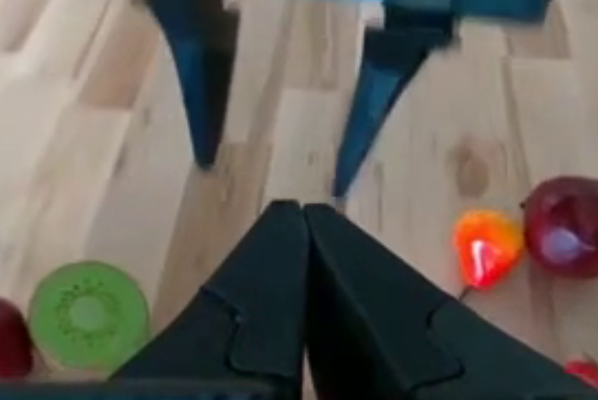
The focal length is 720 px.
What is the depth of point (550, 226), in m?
0.322
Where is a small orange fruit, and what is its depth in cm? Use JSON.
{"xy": [486, 230], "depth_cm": 33.3}
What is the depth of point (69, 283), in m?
0.311
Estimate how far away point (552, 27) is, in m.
0.466
